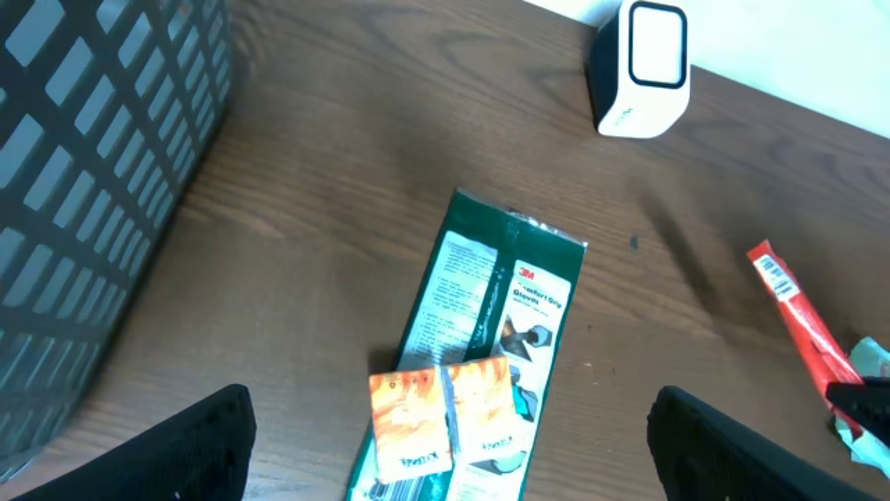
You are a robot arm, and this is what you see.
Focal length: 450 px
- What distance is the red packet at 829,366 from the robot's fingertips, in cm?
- 34.4 cm
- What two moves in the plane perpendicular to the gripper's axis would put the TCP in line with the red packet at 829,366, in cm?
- right: 26.5 cm; down: 13.6 cm
